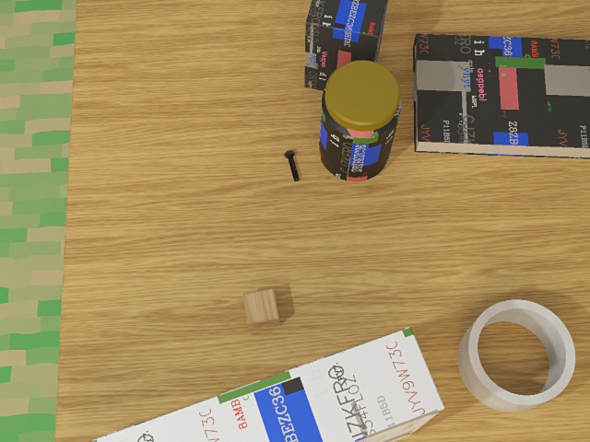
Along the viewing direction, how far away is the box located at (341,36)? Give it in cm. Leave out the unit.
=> 72.1
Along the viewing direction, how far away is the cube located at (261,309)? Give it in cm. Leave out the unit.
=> 70.3
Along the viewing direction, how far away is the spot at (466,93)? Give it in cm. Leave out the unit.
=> 79.0
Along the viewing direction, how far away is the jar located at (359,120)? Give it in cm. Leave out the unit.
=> 67.1
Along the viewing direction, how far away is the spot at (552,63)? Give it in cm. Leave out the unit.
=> 80.3
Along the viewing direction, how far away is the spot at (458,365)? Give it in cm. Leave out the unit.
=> 71.3
